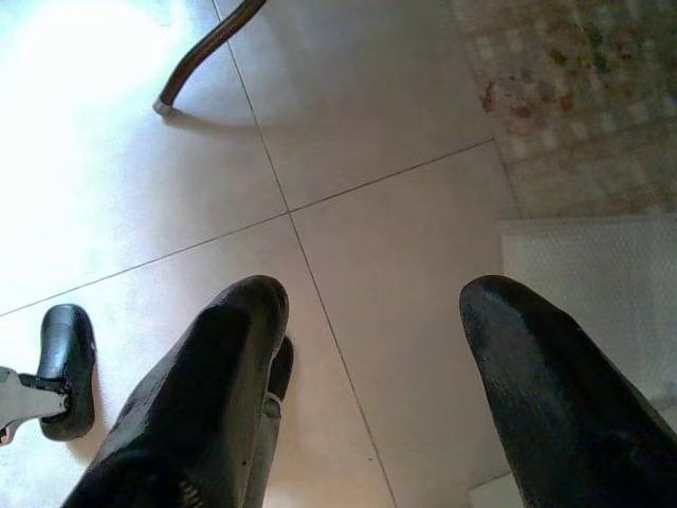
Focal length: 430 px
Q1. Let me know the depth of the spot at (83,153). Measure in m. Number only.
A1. 0.659

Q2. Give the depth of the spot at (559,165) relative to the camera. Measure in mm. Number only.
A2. 703

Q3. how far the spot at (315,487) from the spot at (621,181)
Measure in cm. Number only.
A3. 70.4

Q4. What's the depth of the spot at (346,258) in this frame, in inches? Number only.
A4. 26.2

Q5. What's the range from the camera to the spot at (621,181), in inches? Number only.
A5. 27.8

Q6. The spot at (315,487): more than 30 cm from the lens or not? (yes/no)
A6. Yes.

